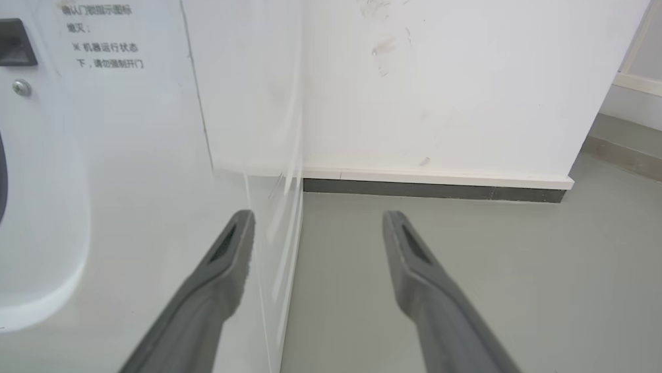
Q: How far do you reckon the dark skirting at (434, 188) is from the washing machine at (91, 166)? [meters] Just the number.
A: 0.812
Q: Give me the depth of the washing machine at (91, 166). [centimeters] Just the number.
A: 16.2
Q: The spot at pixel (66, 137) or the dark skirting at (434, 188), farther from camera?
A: dark skirting at (434, 188)
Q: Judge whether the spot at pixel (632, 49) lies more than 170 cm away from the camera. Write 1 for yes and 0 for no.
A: 0
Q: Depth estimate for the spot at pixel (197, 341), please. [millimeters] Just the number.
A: 67
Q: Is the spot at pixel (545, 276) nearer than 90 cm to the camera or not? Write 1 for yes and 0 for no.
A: 1
